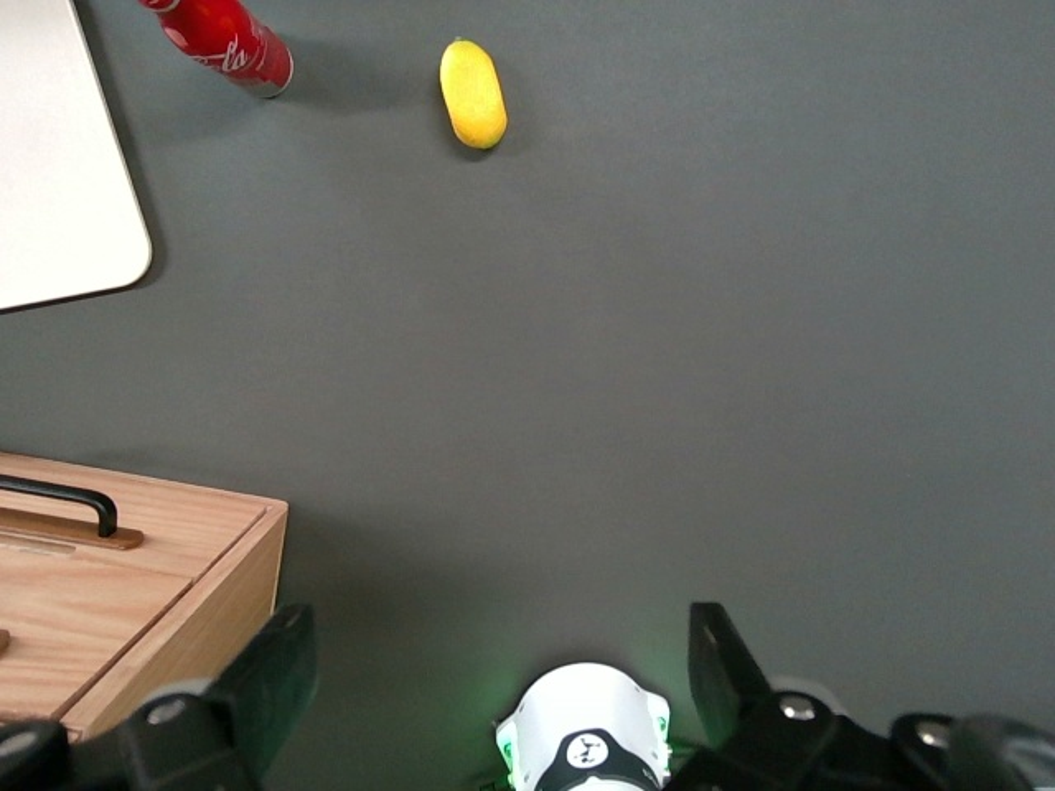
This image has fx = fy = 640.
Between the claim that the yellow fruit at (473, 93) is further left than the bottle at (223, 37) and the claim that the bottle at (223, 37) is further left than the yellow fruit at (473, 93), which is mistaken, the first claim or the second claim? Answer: the first claim
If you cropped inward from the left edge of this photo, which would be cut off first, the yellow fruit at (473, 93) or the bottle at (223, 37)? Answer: the bottle
